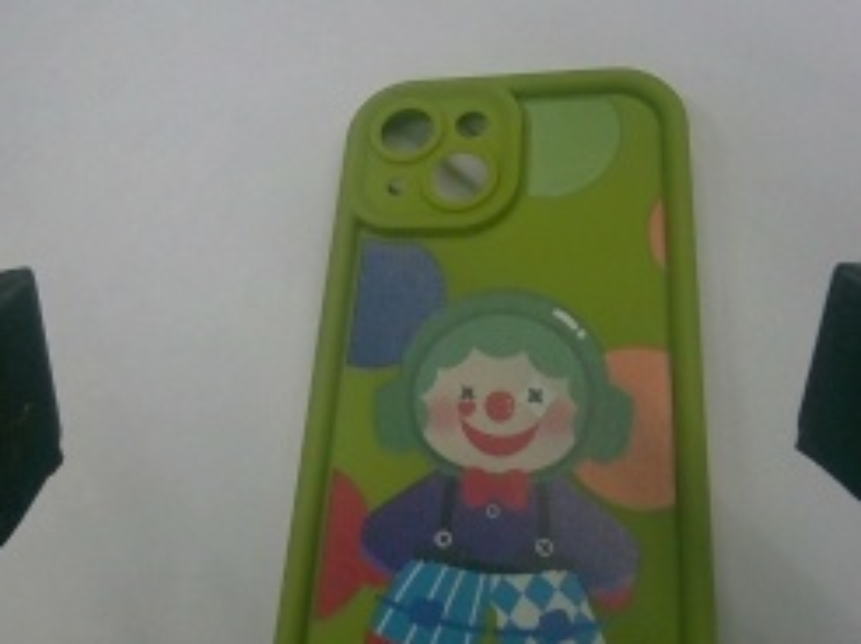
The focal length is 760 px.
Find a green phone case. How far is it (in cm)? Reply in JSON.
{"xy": [502, 582], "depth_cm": 13.4}
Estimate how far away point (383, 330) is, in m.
0.16
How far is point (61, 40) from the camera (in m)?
0.23
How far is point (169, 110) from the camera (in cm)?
21.2
